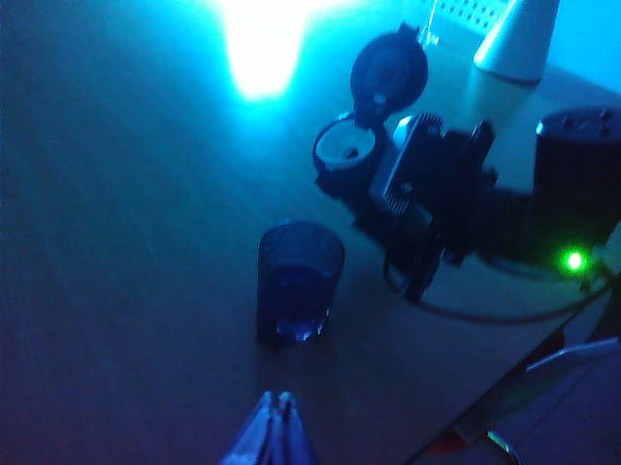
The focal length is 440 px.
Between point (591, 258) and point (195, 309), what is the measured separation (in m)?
0.353

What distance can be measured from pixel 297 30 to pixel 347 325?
0.913 m

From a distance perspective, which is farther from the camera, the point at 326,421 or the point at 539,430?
the point at 539,430

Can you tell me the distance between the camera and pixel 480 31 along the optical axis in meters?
1.362

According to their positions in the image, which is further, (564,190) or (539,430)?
(539,430)

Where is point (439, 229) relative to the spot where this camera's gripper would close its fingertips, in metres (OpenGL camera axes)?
(0.105, 0.042, -0.257)

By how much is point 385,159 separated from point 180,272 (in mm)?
271

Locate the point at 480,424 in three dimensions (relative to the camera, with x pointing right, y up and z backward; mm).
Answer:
(192, -227, -526)

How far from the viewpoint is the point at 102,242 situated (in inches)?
19.90

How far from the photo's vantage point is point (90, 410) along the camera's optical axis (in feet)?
1.191

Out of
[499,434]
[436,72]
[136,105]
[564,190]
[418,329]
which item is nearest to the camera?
[564,190]

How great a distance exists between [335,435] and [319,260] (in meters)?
0.157

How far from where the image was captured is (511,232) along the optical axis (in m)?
0.334

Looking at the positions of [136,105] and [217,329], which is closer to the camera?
[217,329]

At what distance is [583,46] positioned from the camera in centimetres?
115.4

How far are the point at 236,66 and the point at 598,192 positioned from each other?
2.581 feet

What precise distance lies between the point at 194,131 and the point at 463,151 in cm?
49.0

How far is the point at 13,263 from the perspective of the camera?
46.6 centimetres

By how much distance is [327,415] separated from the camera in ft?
1.263

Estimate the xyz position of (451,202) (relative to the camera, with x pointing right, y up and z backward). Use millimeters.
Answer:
(103, 24, -341)

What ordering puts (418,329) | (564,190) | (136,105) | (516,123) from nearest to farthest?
(564,190) → (418,329) → (136,105) → (516,123)

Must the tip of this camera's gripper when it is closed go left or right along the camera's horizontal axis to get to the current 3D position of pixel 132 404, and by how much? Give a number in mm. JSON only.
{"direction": "left", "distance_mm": 147}

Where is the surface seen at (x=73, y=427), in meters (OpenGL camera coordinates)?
(-0.195, -0.154, -0.351)

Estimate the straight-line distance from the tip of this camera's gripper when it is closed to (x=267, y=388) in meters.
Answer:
0.319

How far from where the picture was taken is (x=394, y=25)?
1.272 m

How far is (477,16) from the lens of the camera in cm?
138.1

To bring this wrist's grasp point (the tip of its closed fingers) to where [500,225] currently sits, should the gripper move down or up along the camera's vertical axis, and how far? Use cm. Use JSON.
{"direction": "up", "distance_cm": 4.4}
